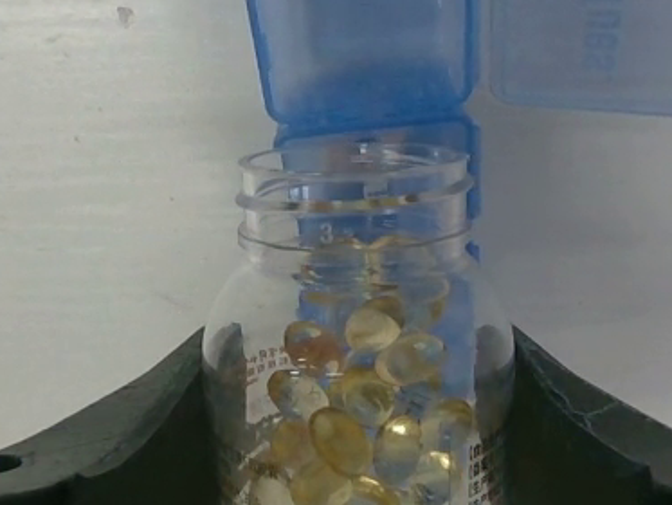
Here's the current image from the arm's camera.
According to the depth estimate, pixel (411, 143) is 0.134m from the camera.
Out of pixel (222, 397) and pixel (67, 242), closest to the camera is pixel (222, 397).
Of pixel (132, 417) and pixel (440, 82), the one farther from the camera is pixel (440, 82).
